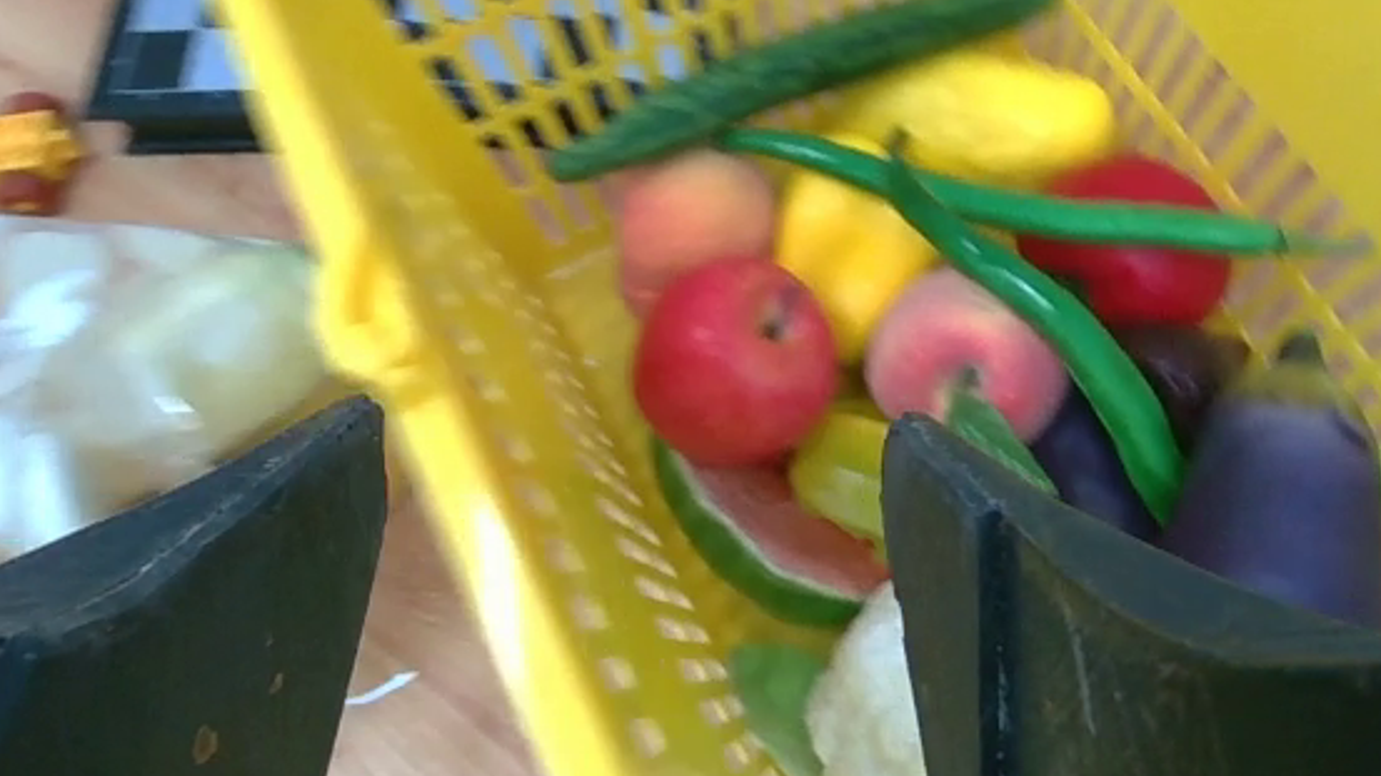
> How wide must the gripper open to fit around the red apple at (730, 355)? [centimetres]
Somewhere near 7 cm.
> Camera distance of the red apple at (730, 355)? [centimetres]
Looks like 37 cm.
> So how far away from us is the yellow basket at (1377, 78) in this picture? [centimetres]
That's 33 cm.
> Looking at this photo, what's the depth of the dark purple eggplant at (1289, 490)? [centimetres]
32 cm.
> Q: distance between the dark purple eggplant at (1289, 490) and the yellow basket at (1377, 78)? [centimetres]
Close to 13 cm.
